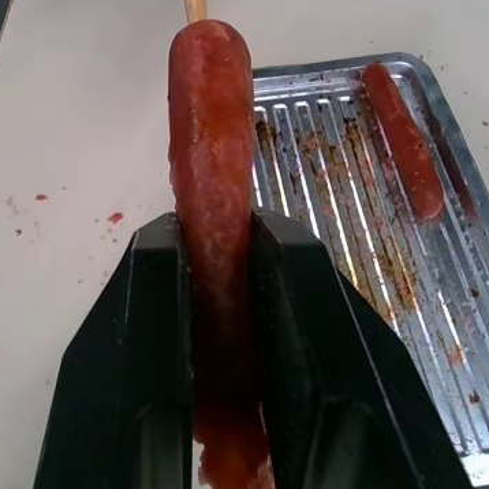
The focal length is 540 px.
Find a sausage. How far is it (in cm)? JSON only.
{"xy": [411, 156], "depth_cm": 25.9}
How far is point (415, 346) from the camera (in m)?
0.229
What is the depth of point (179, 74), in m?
0.093
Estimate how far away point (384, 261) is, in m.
0.248
